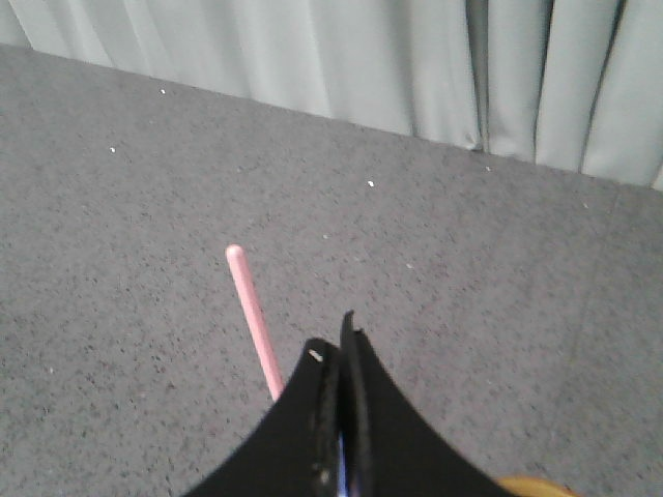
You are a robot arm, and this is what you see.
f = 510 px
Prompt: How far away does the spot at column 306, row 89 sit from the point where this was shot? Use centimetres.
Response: 67.5 centimeters

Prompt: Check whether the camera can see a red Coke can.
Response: No

